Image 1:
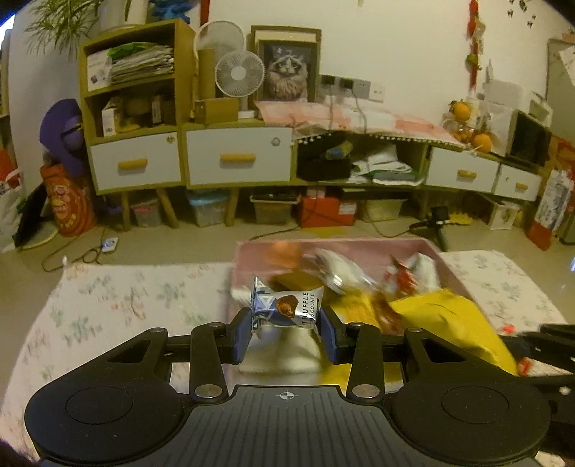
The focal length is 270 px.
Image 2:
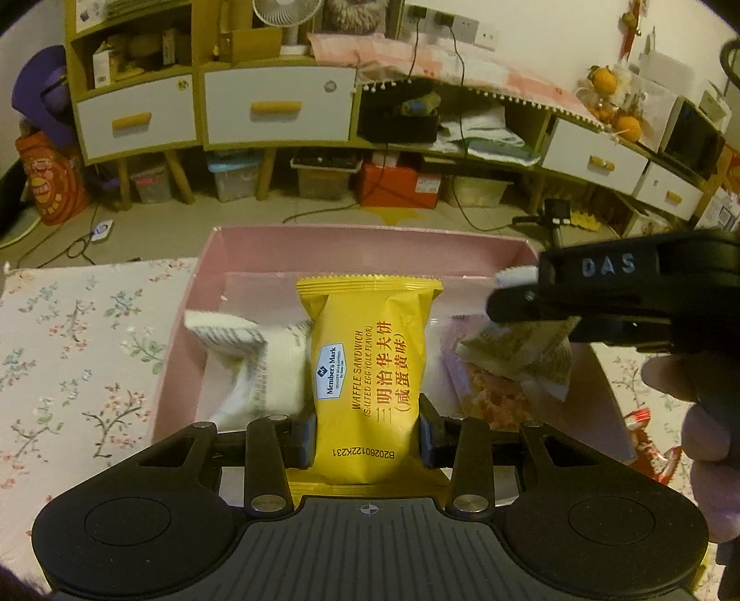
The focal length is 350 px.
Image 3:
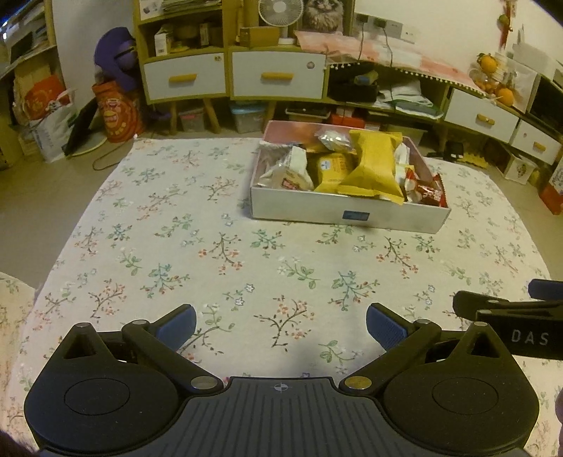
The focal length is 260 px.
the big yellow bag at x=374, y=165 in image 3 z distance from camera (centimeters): 27
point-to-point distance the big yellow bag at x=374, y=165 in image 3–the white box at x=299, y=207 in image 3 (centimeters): 10
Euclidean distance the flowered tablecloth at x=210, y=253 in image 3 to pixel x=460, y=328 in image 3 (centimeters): 29
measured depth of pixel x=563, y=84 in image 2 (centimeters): 90
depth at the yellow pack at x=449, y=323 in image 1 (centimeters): 14
